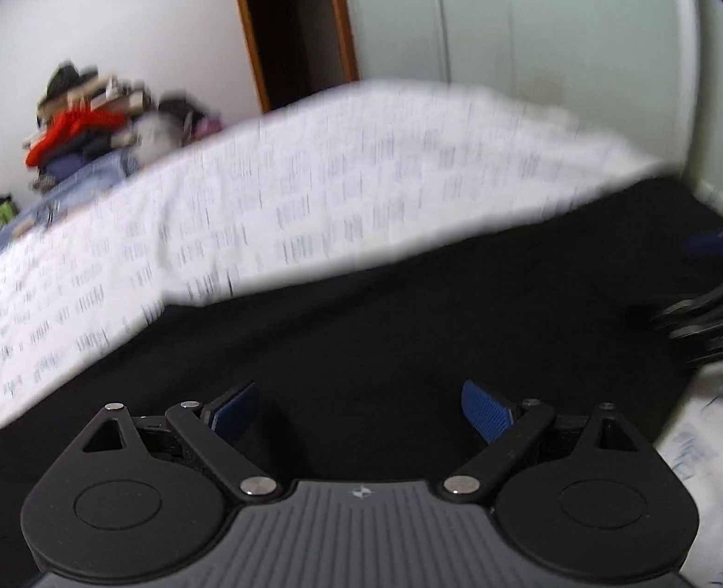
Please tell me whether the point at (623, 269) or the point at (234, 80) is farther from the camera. Farther: the point at (234, 80)
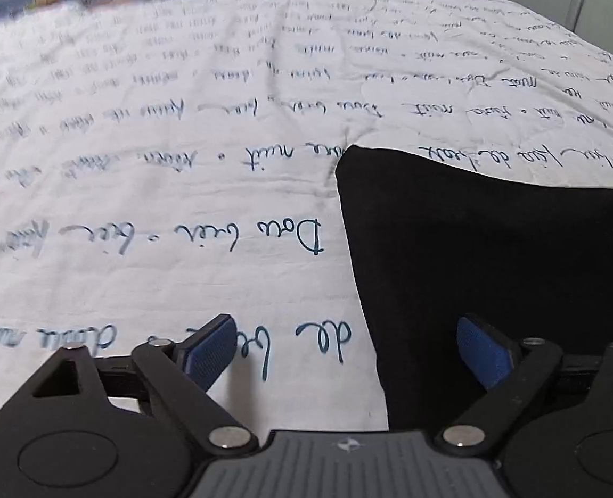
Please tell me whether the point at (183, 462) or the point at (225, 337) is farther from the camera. Farther: the point at (225, 337)
